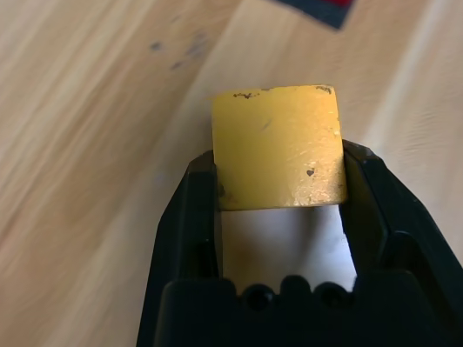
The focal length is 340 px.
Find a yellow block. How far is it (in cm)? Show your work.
Position in the image: (278, 143)
Edge pixels: (214, 151), (341, 143)
Size in the image = sqrt((341 - 214)**2 + (151 - 143)**2) = 127 px
Physical size ~ 4.0 cm
Distance = focal length * physical size / size in the image = 340 * 4.0 / 127 = 10.7 cm
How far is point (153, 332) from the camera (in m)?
0.064
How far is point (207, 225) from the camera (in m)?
0.084
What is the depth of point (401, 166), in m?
0.151
